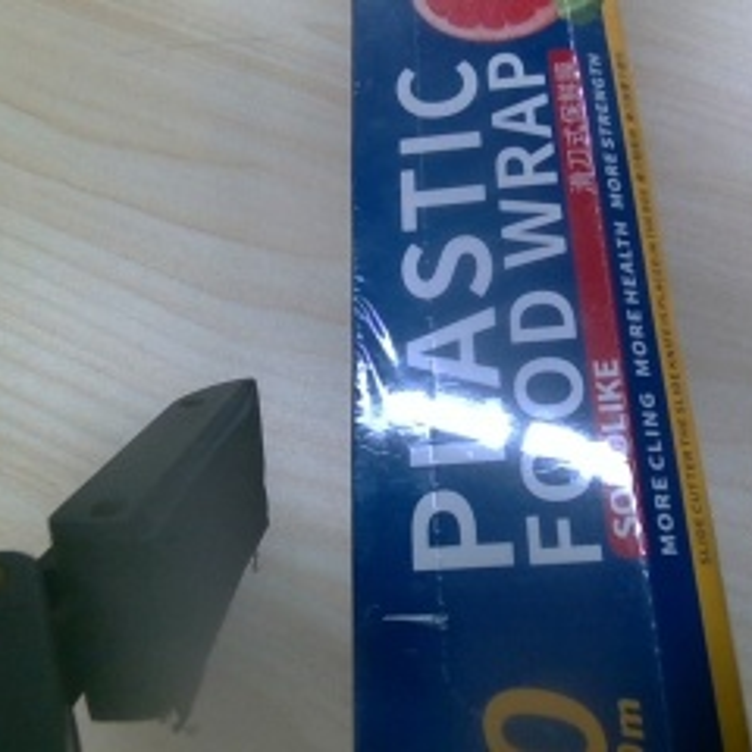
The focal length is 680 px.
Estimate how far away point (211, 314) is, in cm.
15.9
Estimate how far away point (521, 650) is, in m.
0.085
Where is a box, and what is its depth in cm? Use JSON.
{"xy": [543, 634], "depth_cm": 8.5}
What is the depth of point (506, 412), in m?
0.095
